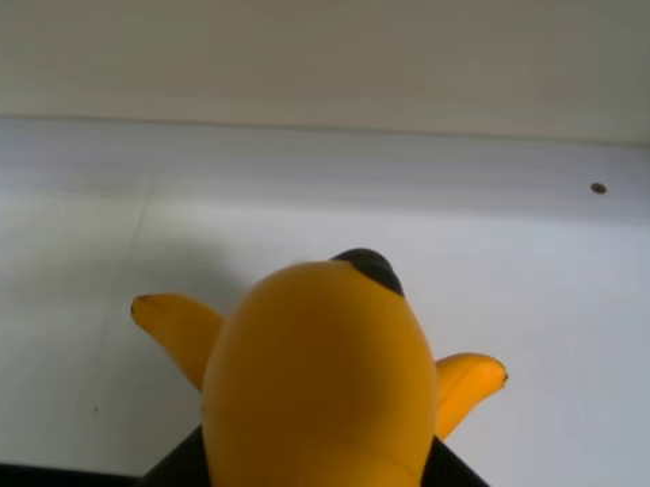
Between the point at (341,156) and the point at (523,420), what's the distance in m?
0.157m
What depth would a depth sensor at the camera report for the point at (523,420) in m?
0.182m
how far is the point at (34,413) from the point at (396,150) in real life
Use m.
0.221m
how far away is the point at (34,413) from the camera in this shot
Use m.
0.171m
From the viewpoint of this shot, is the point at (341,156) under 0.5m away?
yep
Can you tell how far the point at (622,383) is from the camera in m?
0.192m
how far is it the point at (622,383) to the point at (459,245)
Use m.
0.087m
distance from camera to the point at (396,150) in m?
0.258m
